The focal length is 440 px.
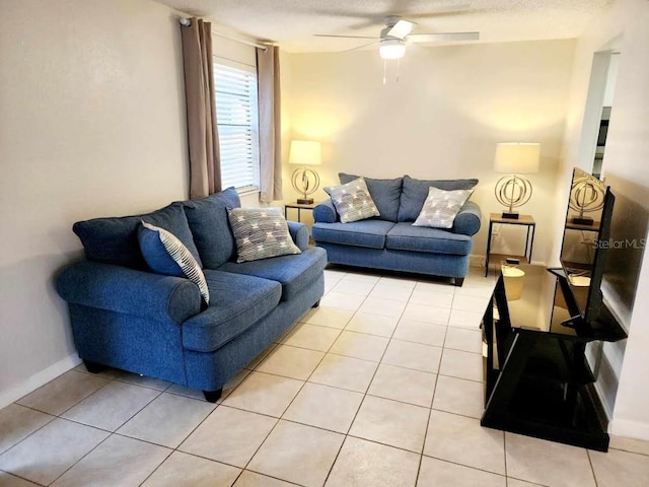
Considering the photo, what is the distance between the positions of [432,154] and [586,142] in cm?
155

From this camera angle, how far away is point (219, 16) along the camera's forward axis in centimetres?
345

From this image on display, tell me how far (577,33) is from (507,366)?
3.38 meters

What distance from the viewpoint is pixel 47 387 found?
2416 millimetres

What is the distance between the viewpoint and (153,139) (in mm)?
3141

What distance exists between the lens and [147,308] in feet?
7.07

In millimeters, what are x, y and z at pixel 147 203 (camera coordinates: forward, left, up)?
(3131, 1268, 287)

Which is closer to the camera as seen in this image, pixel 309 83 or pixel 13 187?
pixel 13 187

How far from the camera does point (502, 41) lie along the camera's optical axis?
169 inches

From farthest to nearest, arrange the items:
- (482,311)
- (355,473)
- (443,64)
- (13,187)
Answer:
1. (443,64)
2. (482,311)
3. (13,187)
4. (355,473)

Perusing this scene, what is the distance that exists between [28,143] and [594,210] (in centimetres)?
291

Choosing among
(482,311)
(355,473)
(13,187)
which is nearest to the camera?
(355,473)

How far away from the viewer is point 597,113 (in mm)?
3578

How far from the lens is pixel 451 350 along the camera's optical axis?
9.38 feet

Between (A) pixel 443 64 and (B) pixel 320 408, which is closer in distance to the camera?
(B) pixel 320 408

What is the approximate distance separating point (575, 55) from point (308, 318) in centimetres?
349

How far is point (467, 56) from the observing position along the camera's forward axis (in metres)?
4.48

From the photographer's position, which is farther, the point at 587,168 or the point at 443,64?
the point at 443,64

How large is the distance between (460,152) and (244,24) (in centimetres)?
251

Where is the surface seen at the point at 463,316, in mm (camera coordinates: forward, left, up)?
(3402, -1085, -564)

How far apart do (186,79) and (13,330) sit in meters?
2.10

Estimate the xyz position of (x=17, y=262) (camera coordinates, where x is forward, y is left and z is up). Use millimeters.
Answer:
(2262, 1587, -97)

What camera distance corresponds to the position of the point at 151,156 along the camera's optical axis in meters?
3.13
